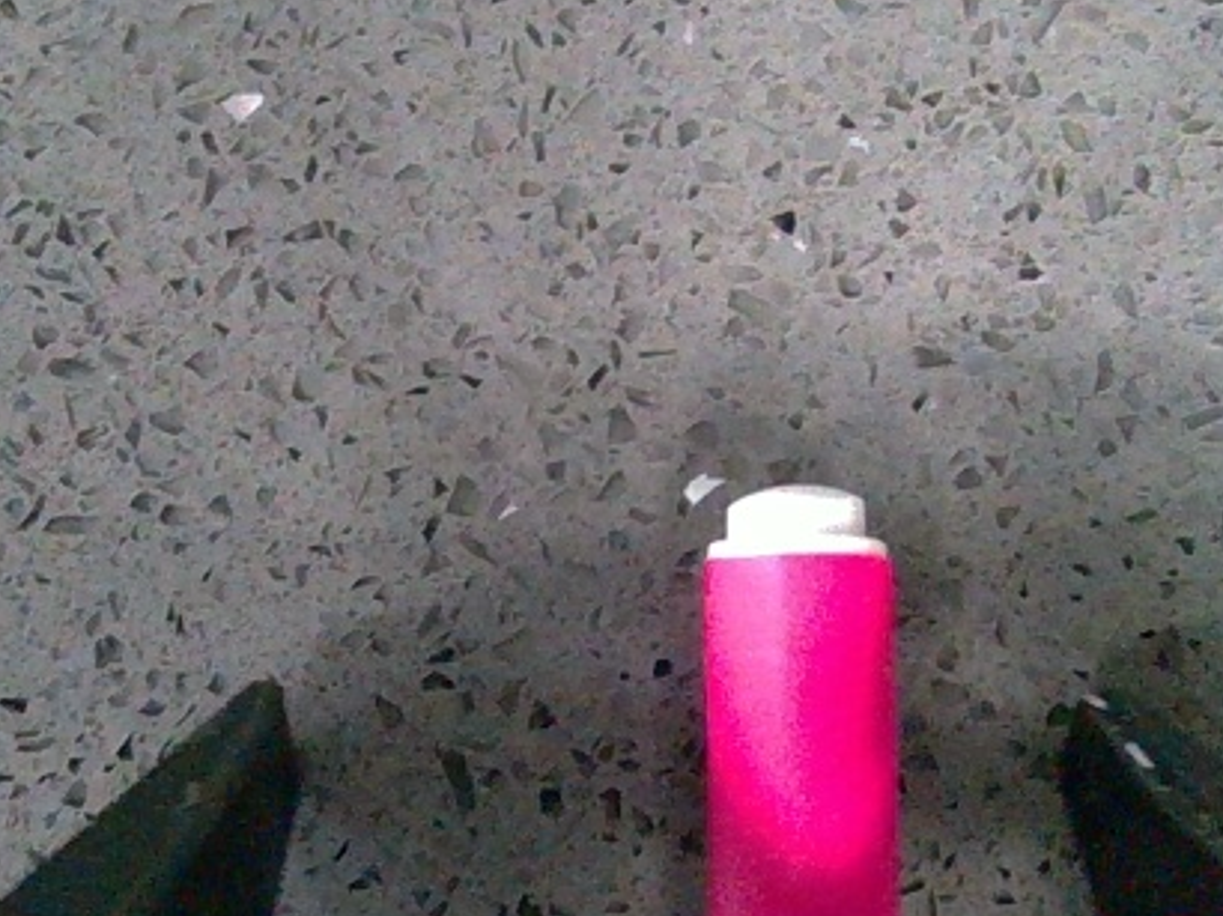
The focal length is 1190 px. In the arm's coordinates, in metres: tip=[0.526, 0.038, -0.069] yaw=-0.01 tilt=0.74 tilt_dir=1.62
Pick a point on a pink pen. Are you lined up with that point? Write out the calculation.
Pink pen: at (803, 708)
Going straight down, the gripper lands at: (654, 728)
Gap right in the picture ~ 0.011 m
Gap up in the picture ~ 0.002 m
Picture right, in the arm's axes = (cos(yaw), sin(yaw)) = (cos(-0.01), sin(-0.01)) = (1.000, -0.010)
Picture up, in the arm's axes = (-sin(yaw), cos(yaw)) = (0.010, 1.000)
Move = gap right * picture right + gap up * picture up = 0.011 * (1.000, -0.010) + 0.002 * (0.010, 1.000) = (0.011, 0.002) m
Target = tip + move = (0.526, 0.038) + (0.011, 0.002) = (0.537, 0.040) m
Length of the move = sqrt(0.011**2 + 0.002**2) = 0.011 m
Lined up (within 0.02 m)? 0.011 < 0.02, so yes
